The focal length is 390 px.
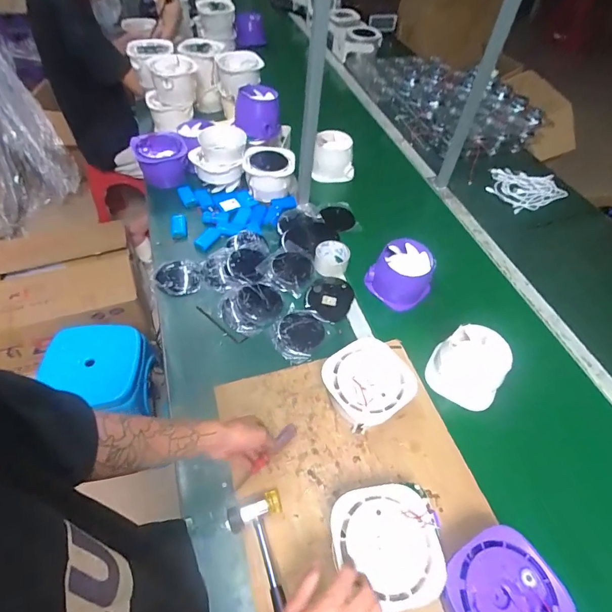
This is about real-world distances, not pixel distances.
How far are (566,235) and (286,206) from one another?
840 mm

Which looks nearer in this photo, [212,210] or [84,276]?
[212,210]

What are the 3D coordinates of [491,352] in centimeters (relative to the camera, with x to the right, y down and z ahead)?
(36.1, 9.0, 76.4)

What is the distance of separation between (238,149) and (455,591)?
104.0cm

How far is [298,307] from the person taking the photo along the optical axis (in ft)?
2.895

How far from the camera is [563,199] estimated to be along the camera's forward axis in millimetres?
1238

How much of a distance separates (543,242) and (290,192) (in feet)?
2.553

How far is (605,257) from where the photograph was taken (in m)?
1.120

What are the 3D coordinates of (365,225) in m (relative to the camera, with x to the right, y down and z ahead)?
(0.192, -0.258, 1.263)

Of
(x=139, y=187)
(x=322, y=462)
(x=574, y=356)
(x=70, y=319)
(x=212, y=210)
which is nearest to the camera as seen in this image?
(x=322, y=462)

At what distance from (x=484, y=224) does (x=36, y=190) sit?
2.072 meters

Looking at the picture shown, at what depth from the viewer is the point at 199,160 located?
3.580 ft

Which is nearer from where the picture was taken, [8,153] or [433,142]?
[433,142]

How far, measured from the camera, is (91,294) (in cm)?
141.7

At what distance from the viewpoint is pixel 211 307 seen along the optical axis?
877 millimetres

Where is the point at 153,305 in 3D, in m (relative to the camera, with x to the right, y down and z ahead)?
(-0.662, -0.001, 1.700)

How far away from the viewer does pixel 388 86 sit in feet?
5.561

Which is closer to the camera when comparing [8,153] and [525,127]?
[525,127]

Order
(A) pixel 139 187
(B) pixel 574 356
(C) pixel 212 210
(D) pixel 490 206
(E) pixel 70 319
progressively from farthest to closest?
(A) pixel 139 187 > (E) pixel 70 319 > (D) pixel 490 206 > (C) pixel 212 210 > (B) pixel 574 356

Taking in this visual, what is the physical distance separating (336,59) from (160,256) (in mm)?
1582

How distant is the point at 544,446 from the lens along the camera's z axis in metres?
0.863

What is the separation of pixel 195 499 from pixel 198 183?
0.854 m

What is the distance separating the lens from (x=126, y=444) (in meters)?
0.435
